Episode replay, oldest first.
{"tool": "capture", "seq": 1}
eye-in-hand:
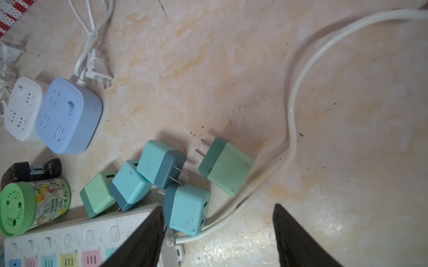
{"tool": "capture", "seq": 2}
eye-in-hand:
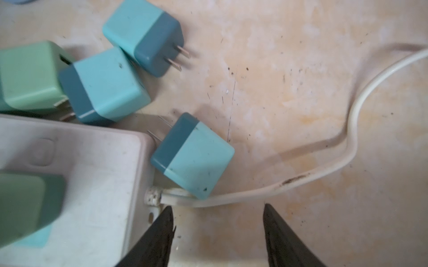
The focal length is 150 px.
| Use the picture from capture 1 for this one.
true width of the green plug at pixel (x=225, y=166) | 4.5cm |
